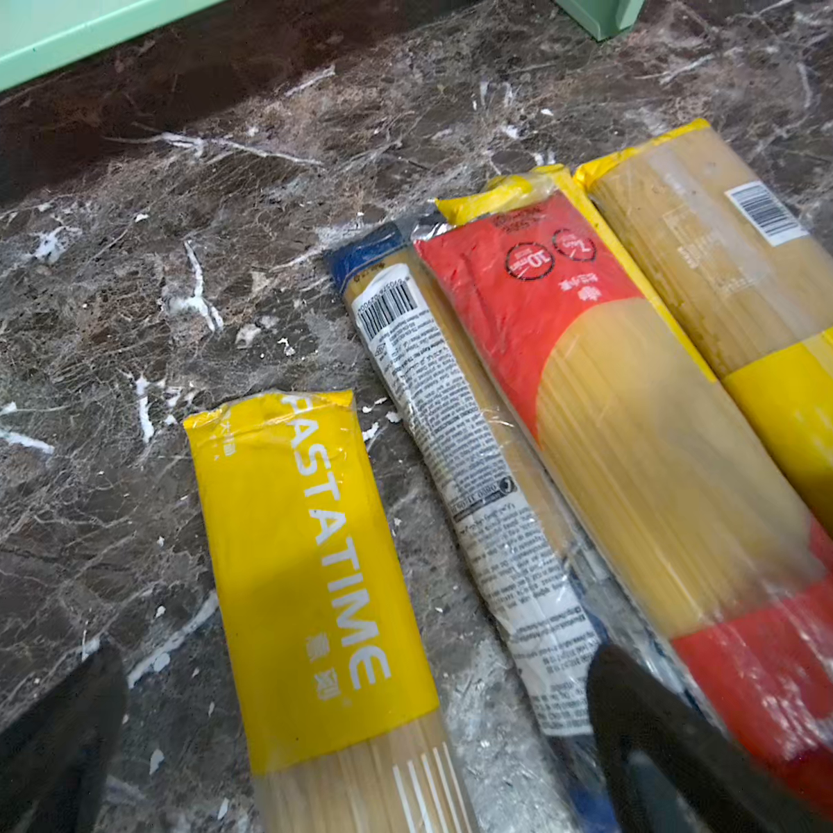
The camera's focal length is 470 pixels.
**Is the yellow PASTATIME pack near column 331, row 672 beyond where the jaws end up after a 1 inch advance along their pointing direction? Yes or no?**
Yes

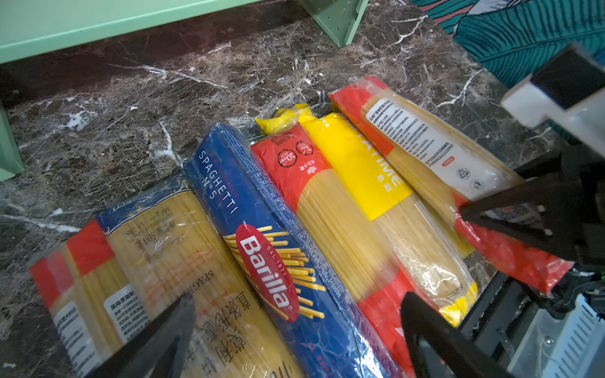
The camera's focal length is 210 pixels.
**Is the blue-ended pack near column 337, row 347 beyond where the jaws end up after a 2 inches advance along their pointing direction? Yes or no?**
No

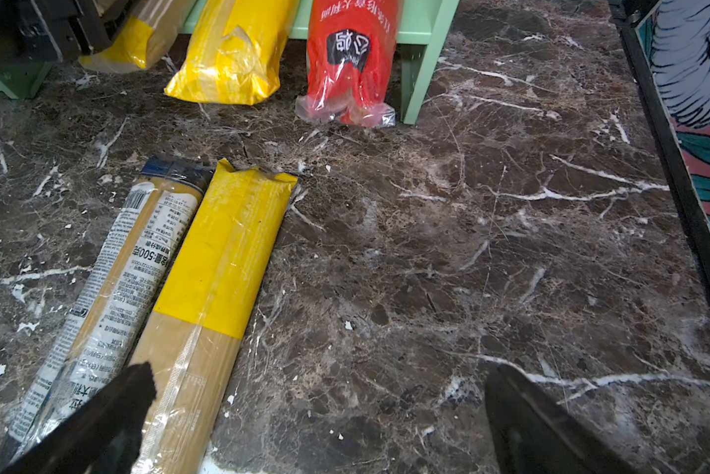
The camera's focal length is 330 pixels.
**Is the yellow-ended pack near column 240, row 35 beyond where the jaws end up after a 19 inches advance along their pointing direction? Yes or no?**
No

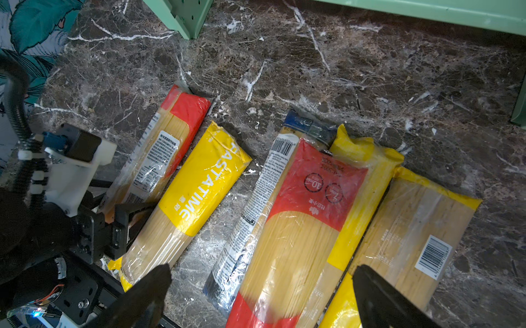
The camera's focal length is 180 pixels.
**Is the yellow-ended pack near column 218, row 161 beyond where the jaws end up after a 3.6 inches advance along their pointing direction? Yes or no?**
Yes

